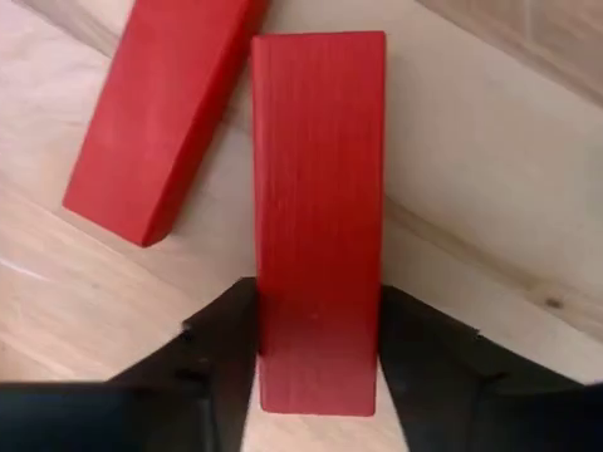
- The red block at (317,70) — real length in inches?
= 3.5
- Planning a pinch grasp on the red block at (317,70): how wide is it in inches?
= 1.1
